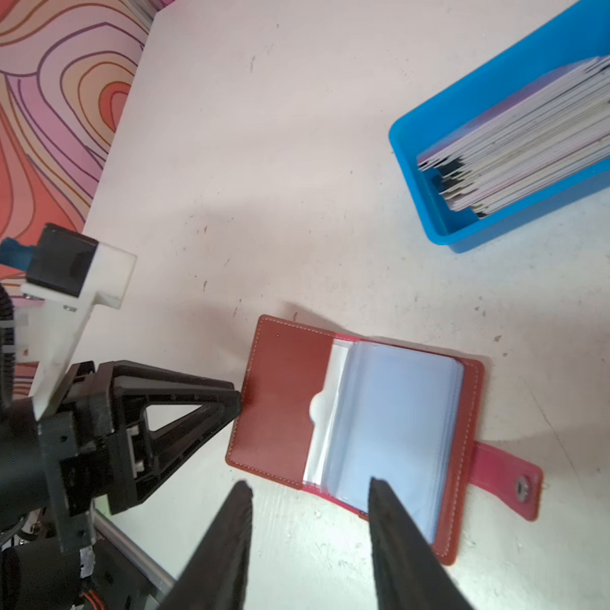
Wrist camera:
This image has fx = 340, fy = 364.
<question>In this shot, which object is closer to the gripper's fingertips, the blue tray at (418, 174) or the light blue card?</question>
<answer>the light blue card</answer>
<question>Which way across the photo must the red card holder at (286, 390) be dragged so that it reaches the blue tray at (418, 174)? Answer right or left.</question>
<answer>right</answer>
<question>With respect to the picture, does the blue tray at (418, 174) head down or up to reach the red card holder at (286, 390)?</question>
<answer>down</answer>
